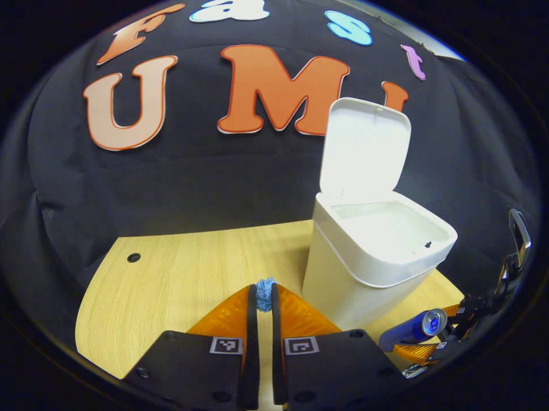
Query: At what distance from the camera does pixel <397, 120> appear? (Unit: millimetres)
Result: 246mm
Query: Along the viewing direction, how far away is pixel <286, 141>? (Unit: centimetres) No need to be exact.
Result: 49cm
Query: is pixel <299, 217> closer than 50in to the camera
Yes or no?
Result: Yes
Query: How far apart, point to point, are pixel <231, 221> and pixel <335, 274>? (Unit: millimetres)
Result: 467mm
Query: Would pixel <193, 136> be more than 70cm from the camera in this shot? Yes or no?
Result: No
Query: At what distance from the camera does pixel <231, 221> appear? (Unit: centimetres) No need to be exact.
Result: 62cm
